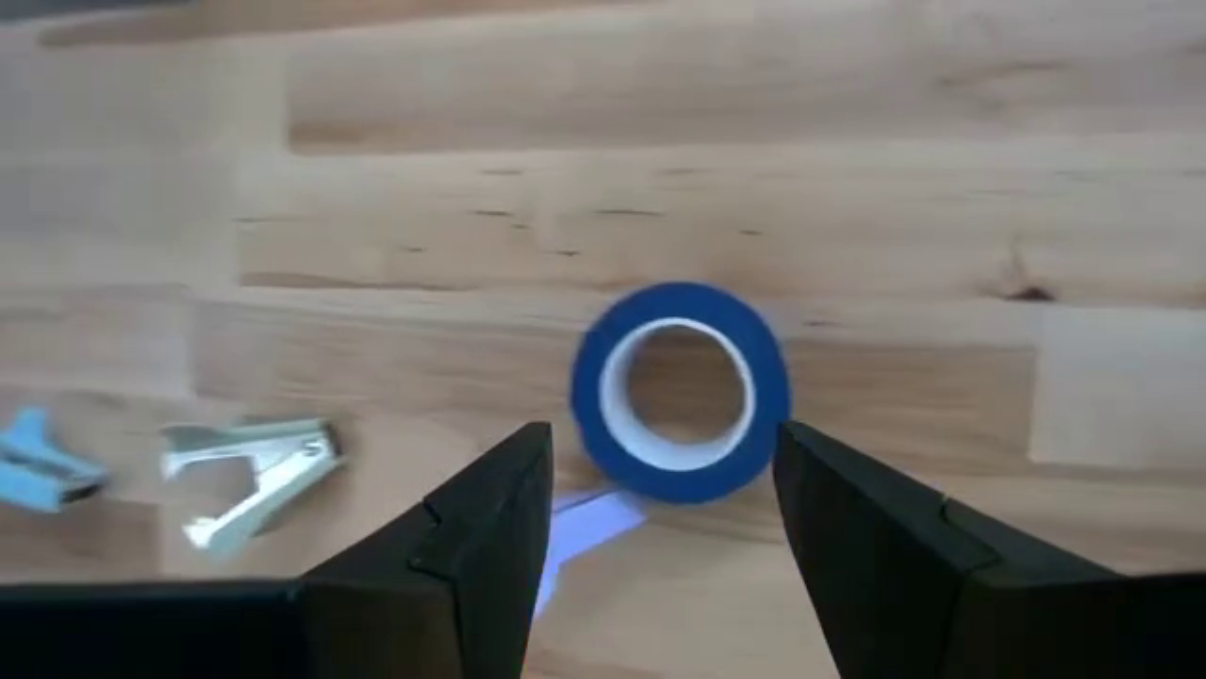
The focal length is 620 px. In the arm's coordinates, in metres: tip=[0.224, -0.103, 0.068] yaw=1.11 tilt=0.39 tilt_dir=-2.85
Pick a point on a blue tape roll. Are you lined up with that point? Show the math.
Blue tape roll: pixel (681, 472)
Where the gripper would land: (723, 381)
Offset right in the image ≈ -0.009 m
Offset up in the image ≈ -0.022 m
Image right, in the arm's axes = (cos(yaw), sin(yaw)) = (cos(1.11), sin(1.11)) = (0.445, 0.896)
Image up, in the arm's axes = (-sin(yaw), cos(yaw)) = (-0.896, 0.445)
Move = offset right · image right + offset up · image up = -0.009 · (0.445, 0.896) + (-0.022) · (-0.896, 0.445) = (0.016, -0.018) m
New position = tip + move = (0.224, -0.103) + (0.016, -0.018) = (0.240, -0.121) m
Distance to move = √(0.016² + (-0.018)²) = 0.024 m
Lined up (within 0.02 m)? 0.024 ≥ 0.02, so no
